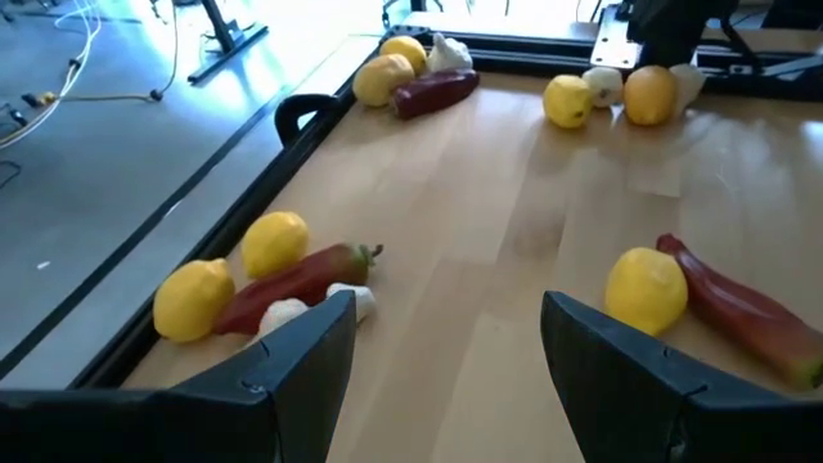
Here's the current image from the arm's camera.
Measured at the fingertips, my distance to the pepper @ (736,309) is 0.261 m.
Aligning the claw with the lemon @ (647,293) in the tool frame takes 0.143 m to the right and 0.075 m down.
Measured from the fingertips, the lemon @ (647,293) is 0.220 m away.
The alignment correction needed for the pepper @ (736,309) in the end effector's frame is 0.201 m to the right and 0.083 m down.
